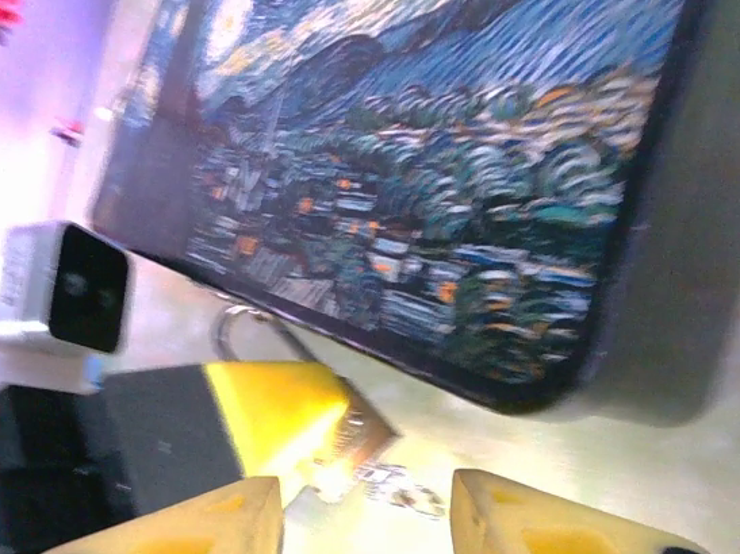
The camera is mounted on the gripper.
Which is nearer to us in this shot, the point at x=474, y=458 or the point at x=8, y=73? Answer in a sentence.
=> In this photo, of the point at x=474, y=458 and the point at x=8, y=73, the one closer to the camera is the point at x=474, y=458.
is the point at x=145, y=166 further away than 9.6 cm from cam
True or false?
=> True.
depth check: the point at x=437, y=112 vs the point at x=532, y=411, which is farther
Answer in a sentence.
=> In terms of distance to the camera, between the point at x=437, y=112 and the point at x=532, y=411 the larger belongs to the point at x=437, y=112.
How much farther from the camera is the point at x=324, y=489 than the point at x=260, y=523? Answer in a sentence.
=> Relative to the camera, the point at x=324, y=489 is deeper than the point at x=260, y=523 by 7.9 cm.
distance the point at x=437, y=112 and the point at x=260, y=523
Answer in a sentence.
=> The Euclidean distance from the point at x=437, y=112 to the point at x=260, y=523 measures 8.1 cm.
